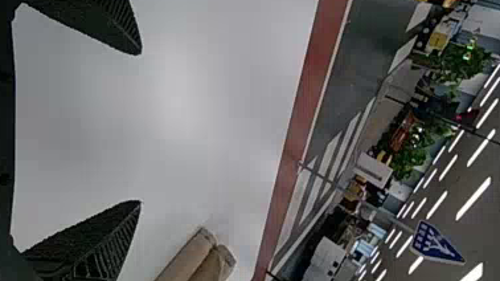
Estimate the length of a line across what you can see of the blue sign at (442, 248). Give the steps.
Real size ~ 56.3 cm
Opposite edges: (414, 235), (464, 259)
Size in the image = sqrt((464 - 414)**2 + (259 - 235)**2) = 55 px
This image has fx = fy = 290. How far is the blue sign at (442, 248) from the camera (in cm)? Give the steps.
Depth = focal length * real size / size in the image = 290 * 56.3 / 55 = 296.9 cm
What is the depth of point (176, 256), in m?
0.490
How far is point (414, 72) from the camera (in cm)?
805.9
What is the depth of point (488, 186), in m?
5.200
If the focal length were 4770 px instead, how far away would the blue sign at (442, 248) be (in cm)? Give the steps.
Depth = focal length * real size / size in the image = 4770 * 56.3 / 55 = 4882.7 cm
